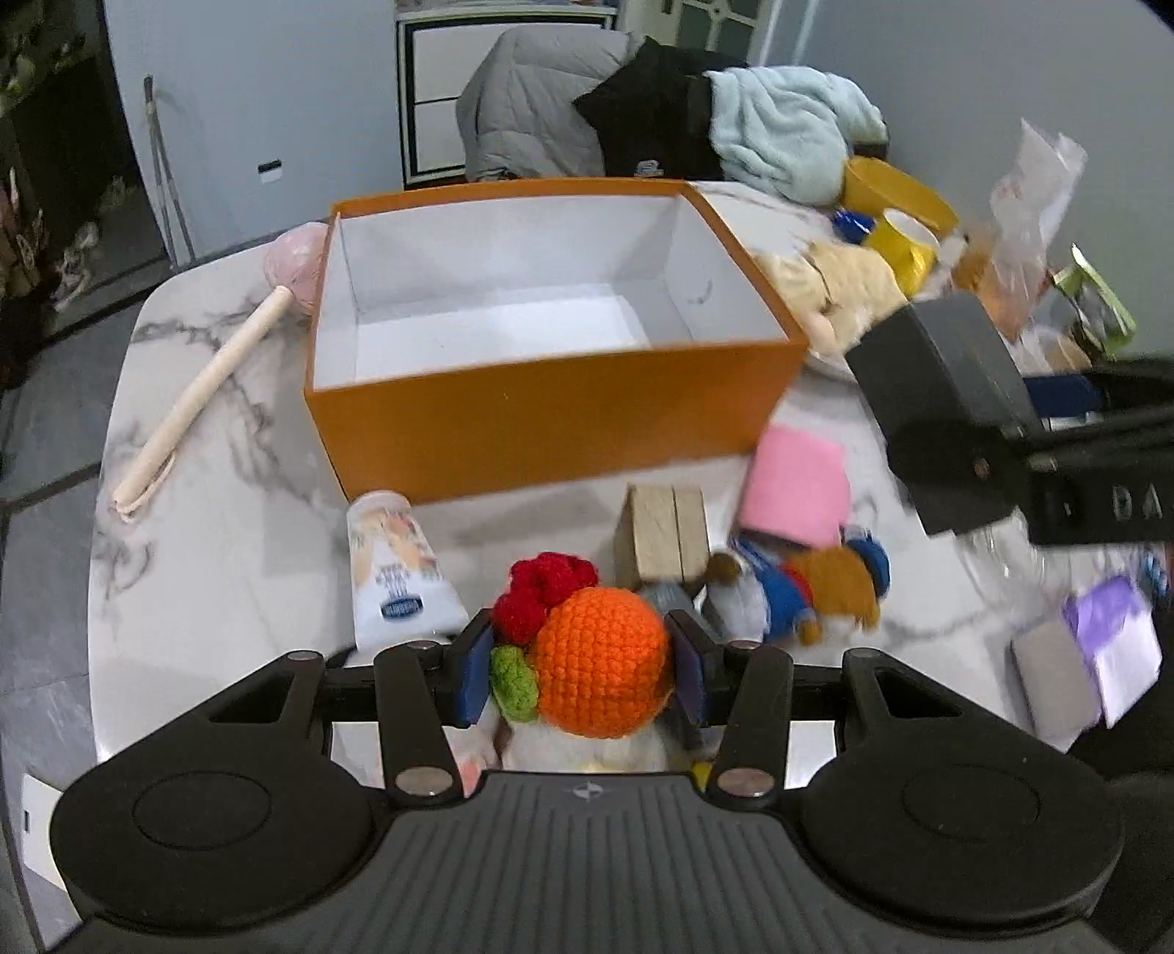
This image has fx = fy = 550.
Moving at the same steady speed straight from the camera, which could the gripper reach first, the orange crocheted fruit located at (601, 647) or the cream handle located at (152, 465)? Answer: the orange crocheted fruit
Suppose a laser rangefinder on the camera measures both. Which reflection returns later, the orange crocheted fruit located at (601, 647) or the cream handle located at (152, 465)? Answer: the cream handle
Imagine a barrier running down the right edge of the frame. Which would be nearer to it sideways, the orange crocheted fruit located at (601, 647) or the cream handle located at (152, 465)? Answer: the orange crocheted fruit
